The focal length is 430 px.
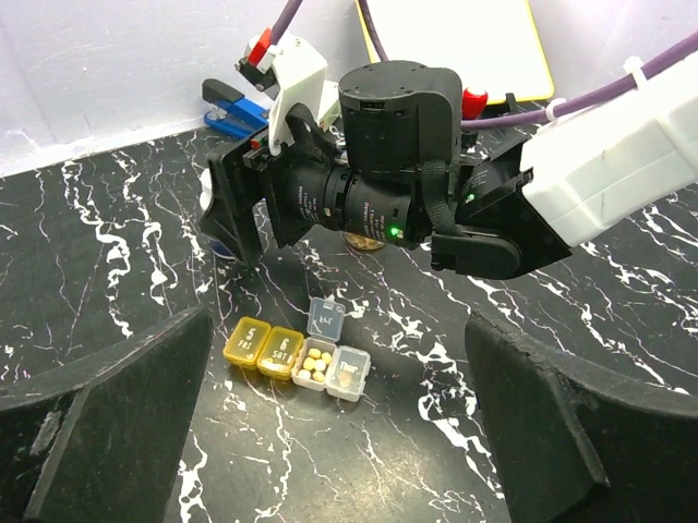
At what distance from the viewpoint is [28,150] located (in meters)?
0.540

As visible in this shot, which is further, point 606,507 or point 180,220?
point 180,220

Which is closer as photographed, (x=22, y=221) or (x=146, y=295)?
(x=146, y=295)

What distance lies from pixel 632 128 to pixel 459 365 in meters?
0.233

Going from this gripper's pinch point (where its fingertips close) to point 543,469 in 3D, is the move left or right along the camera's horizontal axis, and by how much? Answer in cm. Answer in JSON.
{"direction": "right", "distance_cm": 4.5}

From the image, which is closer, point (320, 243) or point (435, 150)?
point (435, 150)

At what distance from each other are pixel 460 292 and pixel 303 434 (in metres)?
0.207

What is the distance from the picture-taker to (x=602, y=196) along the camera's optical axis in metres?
0.222

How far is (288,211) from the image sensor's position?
33.5 centimetres

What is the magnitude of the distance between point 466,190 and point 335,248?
0.657 ft

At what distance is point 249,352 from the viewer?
343 millimetres

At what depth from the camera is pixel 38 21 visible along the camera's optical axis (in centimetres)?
47.4

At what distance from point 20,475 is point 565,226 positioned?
0.251m

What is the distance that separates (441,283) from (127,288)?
1.014ft

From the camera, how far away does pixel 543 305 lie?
42.1 centimetres

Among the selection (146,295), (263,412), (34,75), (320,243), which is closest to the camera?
(263,412)

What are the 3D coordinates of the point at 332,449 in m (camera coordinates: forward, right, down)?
(0.318, -0.007, 0.138)

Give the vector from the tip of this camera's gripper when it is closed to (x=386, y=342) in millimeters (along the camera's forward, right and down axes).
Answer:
(235, 43, 51)

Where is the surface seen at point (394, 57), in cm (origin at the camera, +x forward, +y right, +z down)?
(63.5, 8.0, -31.0)

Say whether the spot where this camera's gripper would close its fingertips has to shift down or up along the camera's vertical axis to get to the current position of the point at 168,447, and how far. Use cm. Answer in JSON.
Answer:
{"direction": "down", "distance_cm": 3.1}

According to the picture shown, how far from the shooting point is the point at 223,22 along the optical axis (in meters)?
0.575

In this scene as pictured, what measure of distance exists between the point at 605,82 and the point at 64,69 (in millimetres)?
783

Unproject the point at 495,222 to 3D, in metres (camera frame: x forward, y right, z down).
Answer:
(0.253, 0.092, -0.025)

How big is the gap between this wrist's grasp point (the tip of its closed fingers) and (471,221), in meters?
0.144

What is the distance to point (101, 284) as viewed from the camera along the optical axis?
411 mm

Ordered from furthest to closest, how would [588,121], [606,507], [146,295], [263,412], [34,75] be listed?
[34,75], [146,295], [263,412], [588,121], [606,507]

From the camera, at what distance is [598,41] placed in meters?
0.671
